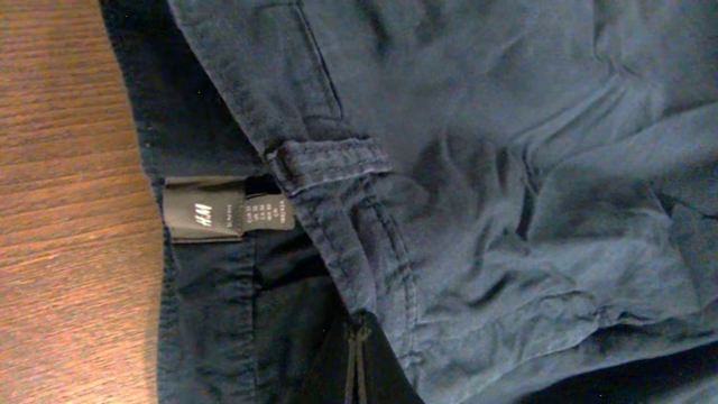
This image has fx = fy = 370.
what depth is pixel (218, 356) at 14.6 centimetres.
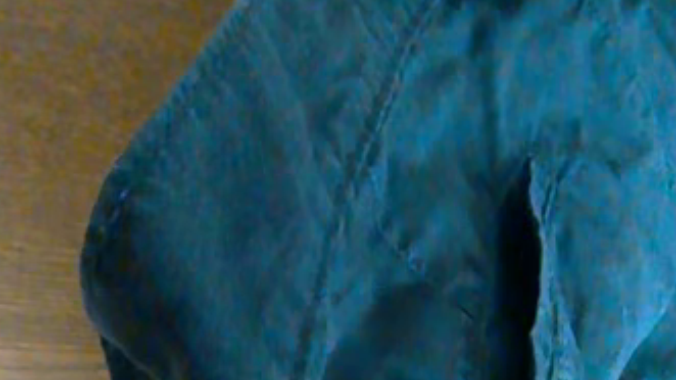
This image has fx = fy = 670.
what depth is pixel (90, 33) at 23.6 centimetres.
